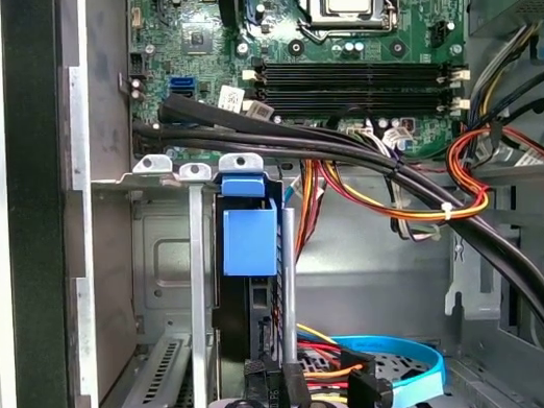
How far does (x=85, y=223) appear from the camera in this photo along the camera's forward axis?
148 mm

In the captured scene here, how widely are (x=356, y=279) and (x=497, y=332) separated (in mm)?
101

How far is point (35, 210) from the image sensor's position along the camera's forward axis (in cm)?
13.9

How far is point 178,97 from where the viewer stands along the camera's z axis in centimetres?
24.0

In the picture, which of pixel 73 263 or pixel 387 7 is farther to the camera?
pixel 387 7

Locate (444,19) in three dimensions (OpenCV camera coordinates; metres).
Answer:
(0.128, -0.137, 0.316)

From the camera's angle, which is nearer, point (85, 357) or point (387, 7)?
point (85, 357)

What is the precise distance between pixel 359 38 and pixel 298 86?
0.058 m

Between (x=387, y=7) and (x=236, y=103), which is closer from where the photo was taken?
(x=236, y=103)

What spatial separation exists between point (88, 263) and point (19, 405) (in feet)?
0.182

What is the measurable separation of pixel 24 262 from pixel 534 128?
357 mm

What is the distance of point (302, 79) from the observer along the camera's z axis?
0.989 feet

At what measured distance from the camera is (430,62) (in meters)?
0.314

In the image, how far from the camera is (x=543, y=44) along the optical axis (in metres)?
0.330

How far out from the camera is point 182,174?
0.160 m

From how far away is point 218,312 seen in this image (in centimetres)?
16.6

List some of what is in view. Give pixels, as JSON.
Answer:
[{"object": "wires", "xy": [408, 214]}]

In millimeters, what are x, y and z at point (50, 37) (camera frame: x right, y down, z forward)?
(-77, -58, 139)
